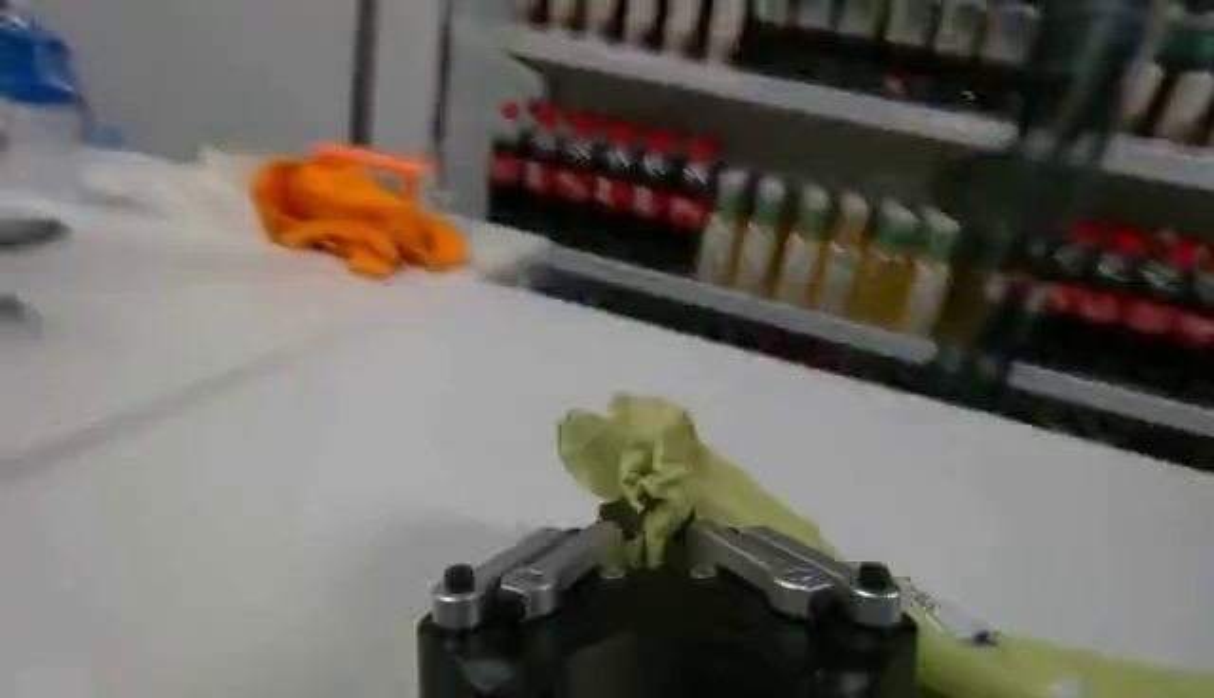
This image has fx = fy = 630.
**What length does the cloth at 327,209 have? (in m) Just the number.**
0.243

